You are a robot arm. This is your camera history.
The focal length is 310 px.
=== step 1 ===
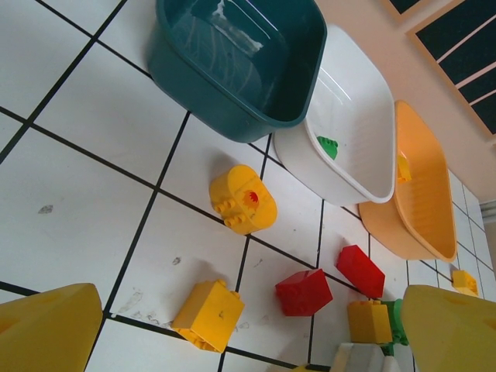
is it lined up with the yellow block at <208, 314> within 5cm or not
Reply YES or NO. NO
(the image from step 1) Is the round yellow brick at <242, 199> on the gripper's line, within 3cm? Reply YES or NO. NO
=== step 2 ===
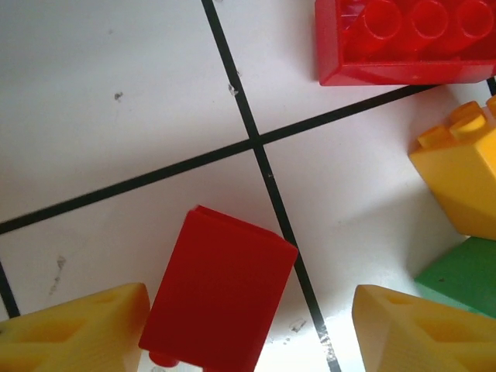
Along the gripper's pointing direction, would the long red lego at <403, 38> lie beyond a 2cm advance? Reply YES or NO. YES
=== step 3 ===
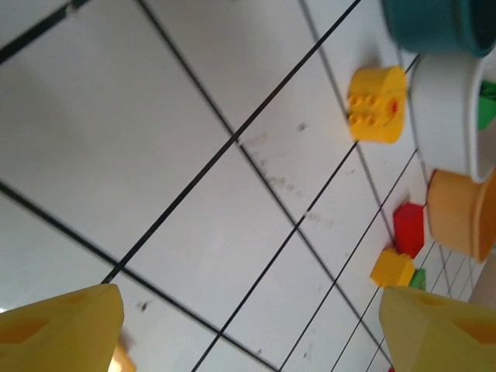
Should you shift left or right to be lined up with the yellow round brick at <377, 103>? right
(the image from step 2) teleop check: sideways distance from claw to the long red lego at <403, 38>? right by 4.8cm
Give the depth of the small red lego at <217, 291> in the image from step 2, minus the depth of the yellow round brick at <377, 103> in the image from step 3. -15.8cm
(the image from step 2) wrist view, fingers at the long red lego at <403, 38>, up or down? up
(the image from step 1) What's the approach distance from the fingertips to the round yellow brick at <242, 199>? 16.6cm
